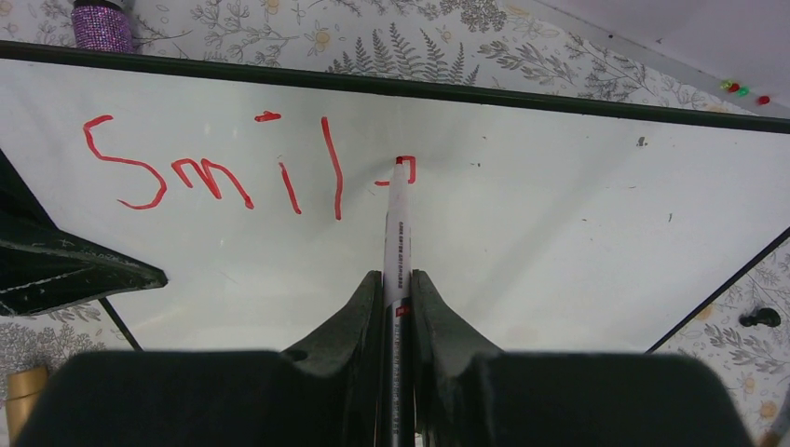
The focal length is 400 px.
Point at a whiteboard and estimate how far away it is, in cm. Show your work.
Location: (591, 218)
Edge pixels: (39, 200), (741, 266)
Apparent size = √((741 - 39)² + (266 - 200)²) = 705 px
True size ≈ 39.8 cm
Distance from the camera = focal length · true size / apparent size = 400 · 39.8 / 705 = 22.6 cm
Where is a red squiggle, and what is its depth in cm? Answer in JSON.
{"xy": [102, 118], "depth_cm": 16.8}
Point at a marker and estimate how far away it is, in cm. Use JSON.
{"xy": [396, 398], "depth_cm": 9.2}
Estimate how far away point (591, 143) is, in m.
0.180
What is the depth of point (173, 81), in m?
0.157
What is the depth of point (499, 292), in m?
0.265
